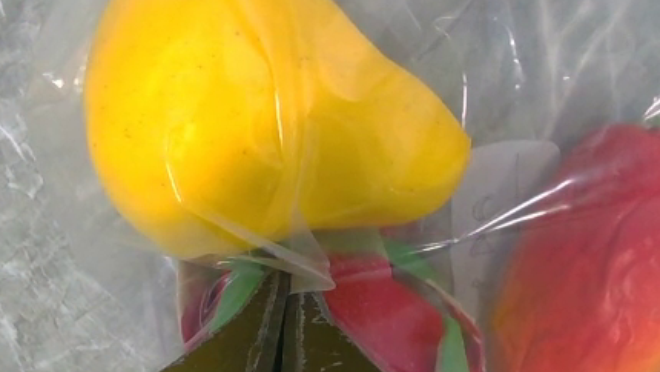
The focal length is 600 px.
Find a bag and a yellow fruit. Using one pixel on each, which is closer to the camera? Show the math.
Bag: pixel (542, 142), depth ≈ 20.0 cm
Yellow fruit: pixel (249, 119), depth ≈ 11.9 cm
Depths: 11.9 < 20.0
Closer to the camera: yellow fruit
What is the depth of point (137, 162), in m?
0.12
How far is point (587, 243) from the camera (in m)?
0.17
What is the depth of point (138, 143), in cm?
12.2
